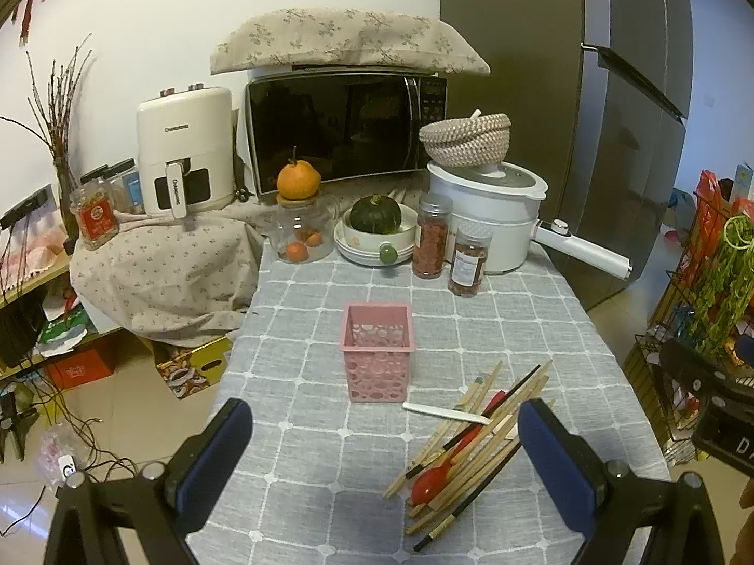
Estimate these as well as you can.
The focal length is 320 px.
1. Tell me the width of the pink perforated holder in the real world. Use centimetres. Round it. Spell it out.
seven centimetres
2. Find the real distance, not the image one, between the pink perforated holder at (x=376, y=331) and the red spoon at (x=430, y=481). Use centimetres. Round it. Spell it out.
nineteen centimetres
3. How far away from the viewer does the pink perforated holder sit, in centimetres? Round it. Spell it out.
thirty-nine centimetres
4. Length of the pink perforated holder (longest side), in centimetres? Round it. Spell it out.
twelve centimetres
